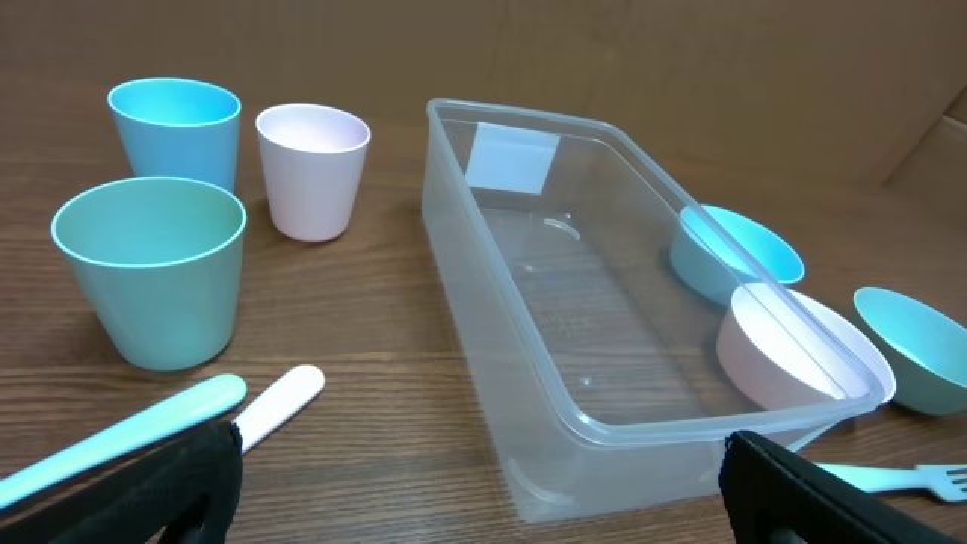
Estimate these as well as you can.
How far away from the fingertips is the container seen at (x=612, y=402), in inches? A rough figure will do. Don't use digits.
Ten inches.
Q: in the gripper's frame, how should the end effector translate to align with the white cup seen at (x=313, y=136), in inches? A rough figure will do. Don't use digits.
Five inches to the left and zero inches up.
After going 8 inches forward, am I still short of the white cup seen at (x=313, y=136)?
Yes.
